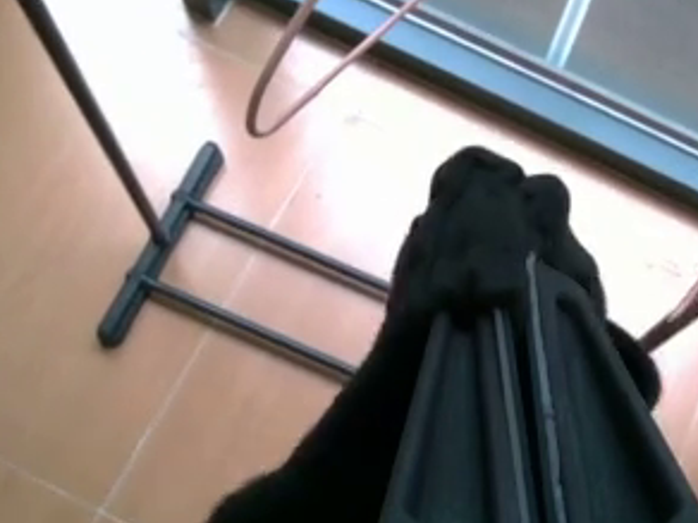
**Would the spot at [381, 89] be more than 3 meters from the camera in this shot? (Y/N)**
N

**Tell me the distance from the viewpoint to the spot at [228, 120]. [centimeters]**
145.7 centimeters from the camera.

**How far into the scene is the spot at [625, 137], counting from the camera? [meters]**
About 1.390 meters.

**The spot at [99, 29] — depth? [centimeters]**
152.1 centimeters, roughly.

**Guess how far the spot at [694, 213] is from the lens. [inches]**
I'd estimate 55.1 inches.

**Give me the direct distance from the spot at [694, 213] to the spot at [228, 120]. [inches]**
Best guess: 34.5 inches.

